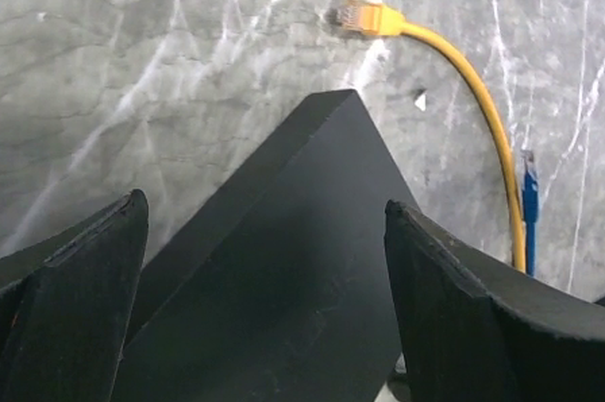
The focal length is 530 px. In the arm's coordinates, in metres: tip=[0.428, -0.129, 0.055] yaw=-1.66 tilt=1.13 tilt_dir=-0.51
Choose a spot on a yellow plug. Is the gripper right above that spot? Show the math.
Yellow plug: pixel (376, 20)
Spot straight below the gripper: (217, 207)
Error right in the picture: about 0.074 m
Error up in the picture: about 0.077 m
Picture right, in the arm's axes = (cos(yaw), sin(yaw)) = (cos(-1.66), sin(-1.66)) = (-0.089, -0.996)
Picture up, in the arm's axes = (-sin(yaw), cos(yaw)) = (0.996, -0.089)
Move = error right * picture right + error up * picture up = 0.074 * (-0.089, -0.996) + 0.077 * (0.996, -0.089) = (0.070, -0.081) m
Goal = tip + move = (0.428, -0.129) + (0.070, -0.081) = (0.498, -0.210) m
Distance to move = sqrt(0.070^2 + (-0.081)^2) = 0.107 m
Lined up (within 0.02 m)? 0.107 >= 0.02, so no
